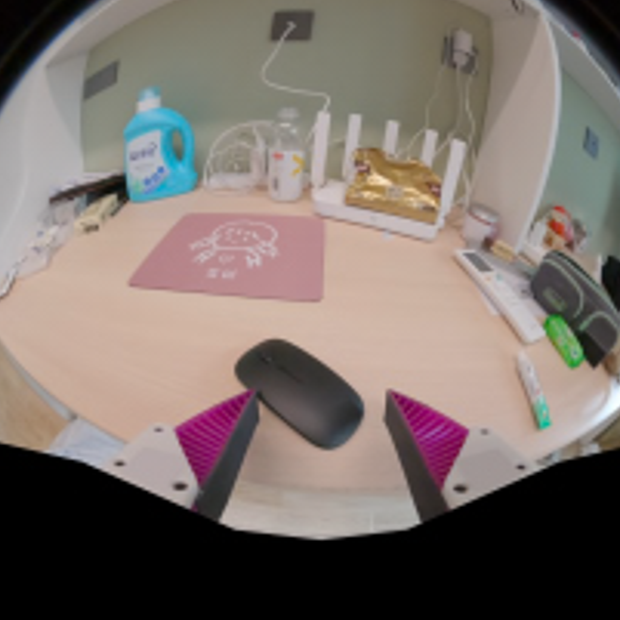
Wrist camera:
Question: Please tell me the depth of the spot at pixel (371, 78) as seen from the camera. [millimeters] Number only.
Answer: 395

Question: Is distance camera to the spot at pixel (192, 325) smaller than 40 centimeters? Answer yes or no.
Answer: Yes

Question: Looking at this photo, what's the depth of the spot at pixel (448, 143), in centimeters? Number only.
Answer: 46.6

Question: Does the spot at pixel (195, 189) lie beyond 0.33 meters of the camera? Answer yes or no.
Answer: Yes

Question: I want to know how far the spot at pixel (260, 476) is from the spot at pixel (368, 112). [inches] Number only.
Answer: 24.9

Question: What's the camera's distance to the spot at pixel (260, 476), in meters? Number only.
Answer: 0.167

